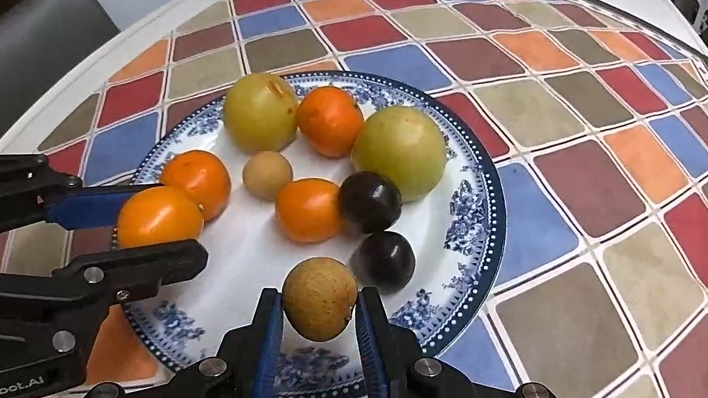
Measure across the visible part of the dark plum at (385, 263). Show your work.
Physical size ≈ 2.7 cm
Edges: (363, 241), (406, 284)
Size in the image = √((406 - 363)² + (284 - 241)²) = 61 px
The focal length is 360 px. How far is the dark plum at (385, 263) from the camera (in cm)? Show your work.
Distance from the camera = focal length · physical size / size in the image = 360 · 2.7 / 61 = 15.9 cm
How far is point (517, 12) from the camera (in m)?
0.331
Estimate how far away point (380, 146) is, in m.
0.170
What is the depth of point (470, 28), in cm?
30.8
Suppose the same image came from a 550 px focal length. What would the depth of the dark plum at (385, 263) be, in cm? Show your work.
Distance from the camera = focal length · physical size / size in the image = 550 · 2.7 / 61 = 24.3 cm
